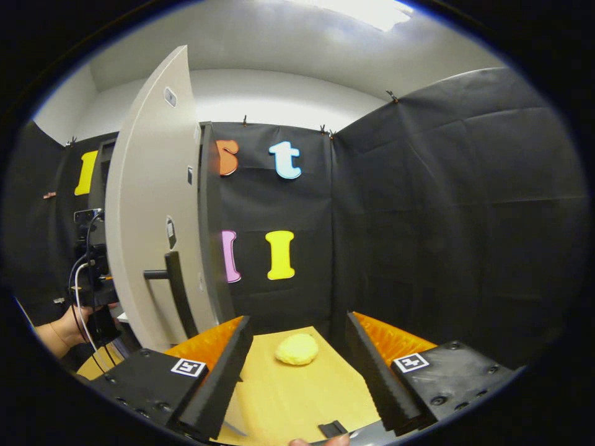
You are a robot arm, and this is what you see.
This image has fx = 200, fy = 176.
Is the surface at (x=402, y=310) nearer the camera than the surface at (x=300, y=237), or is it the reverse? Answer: the surface at (x=402, y=310)
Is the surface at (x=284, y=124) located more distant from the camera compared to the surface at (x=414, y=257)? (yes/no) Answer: yes
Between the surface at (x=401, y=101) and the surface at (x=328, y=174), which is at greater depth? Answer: the surface at (x=328, y=174)
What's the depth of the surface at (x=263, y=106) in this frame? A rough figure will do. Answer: 120 cm
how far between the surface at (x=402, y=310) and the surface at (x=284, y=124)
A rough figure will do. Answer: 145 cm
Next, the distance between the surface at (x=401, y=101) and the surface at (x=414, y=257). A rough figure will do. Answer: 80 cm
